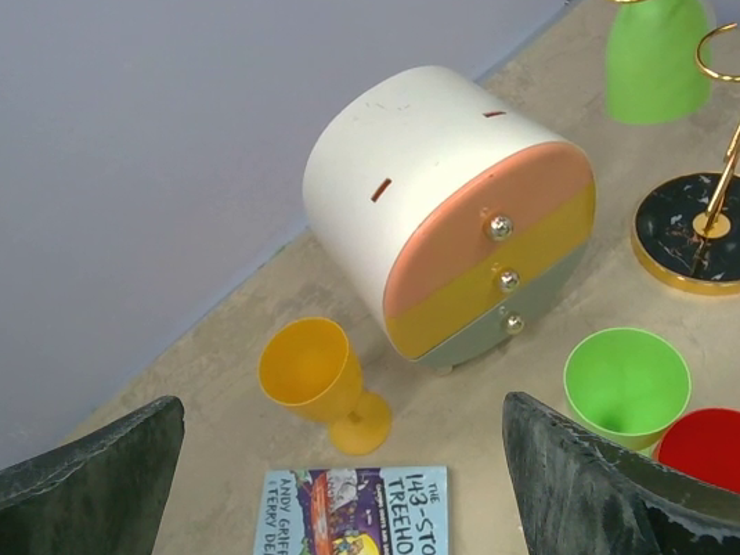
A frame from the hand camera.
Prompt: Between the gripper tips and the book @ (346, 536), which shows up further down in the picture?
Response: The book @ (346, 536).

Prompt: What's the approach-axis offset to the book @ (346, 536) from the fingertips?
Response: 0.114 meters.

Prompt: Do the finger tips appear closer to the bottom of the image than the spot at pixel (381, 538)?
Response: No.

